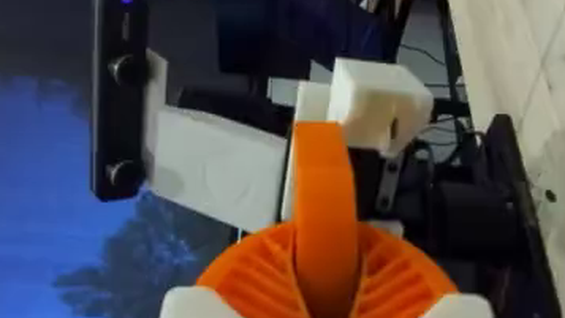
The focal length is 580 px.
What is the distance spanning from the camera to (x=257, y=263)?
141mm

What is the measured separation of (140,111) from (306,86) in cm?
11.6

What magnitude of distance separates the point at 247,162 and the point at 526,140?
9.76 inches

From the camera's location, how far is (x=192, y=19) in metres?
3.02

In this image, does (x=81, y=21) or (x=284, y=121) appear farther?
(x=81, y=21)

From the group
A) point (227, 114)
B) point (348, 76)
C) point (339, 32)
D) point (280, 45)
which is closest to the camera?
point (348, 76)

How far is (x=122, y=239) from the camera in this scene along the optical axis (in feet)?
7.80

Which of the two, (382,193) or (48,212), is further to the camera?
(48,212)

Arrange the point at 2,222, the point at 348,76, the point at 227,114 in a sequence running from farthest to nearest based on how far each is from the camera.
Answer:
the point at 2,222
the point at 227,114
the point at 348,76

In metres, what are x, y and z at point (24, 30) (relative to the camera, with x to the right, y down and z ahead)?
(-1.237, -0.613, 2.920)

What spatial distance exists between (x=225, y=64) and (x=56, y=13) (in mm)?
1422

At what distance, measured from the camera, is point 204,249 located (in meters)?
2.38

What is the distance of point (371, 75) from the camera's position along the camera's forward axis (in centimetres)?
24.9

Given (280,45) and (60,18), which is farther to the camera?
(60,18)

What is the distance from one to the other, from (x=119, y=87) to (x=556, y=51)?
0.31 m

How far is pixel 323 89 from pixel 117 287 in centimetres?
216.8

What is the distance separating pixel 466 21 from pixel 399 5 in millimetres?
698

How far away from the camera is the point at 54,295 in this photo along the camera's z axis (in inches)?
88.06

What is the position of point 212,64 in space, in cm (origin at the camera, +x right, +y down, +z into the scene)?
(-33.4, -45.8, 287.8)

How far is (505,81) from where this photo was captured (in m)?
0.51

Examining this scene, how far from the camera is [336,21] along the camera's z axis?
101.2cm

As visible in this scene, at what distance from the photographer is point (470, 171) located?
531mm

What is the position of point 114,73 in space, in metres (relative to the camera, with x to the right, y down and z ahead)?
(-0.093, -0.047, 0.332)
